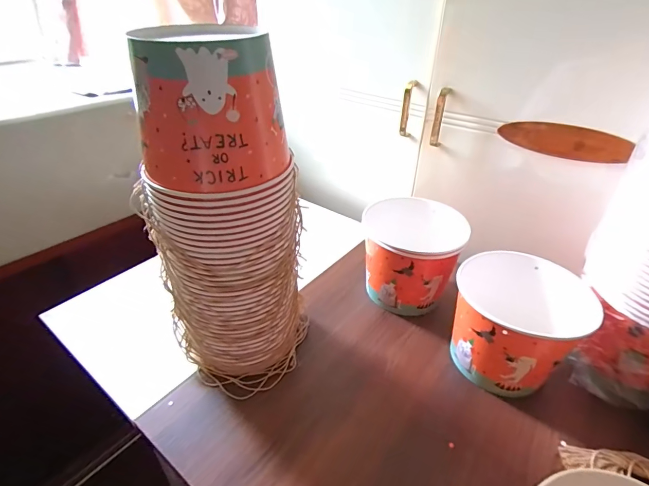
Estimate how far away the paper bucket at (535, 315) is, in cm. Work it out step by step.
Opposite edges: (452, 324), (601, 323)
True size ≈ 20.8 cm
Size in the image = √((601 − 452)² + (324 − 323)²) = 149 px
Focal length ≈ 370 px
Depth = focal length × true size ÷ size in the image = 370 × 20.8 ÷ 149 = 51.7 cm
